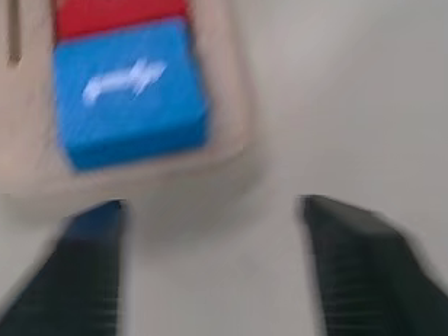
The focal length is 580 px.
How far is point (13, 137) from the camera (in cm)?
13.9
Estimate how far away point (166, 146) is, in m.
0.129
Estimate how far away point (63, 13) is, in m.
0.142
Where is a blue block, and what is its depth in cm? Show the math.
Position in the image: (130, 101)
Endpoints: (57, 110), (199, 80)
Apparent size = √((199 − 57)² + (110 − 80)²) = 145 px
Physical size ≈ 3.2 cm
Depth = focal length × physical size / apparent size = 580 × 3.2 / 145 = 12.8 cm
